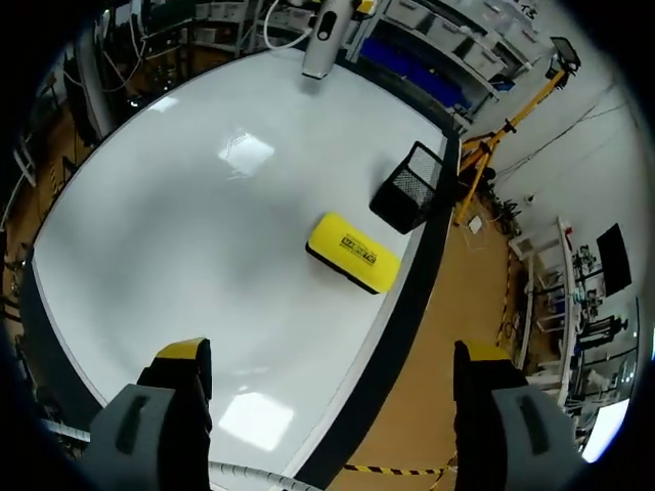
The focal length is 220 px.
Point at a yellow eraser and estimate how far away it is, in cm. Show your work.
Pixel: (369, 265)
Opposite edges: (315, 228), (393, 280)
Span in the image = √((393 - 315)² + (280 - 228)²) = 94 px
True span ≈ 10.9 cm
Distance from the camera = focal length × true span / span in the image = 220 × 10.9 / 94 = 25.5 cm
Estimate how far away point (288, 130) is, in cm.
31.0
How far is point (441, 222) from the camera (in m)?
0.355
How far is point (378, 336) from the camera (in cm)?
24.4
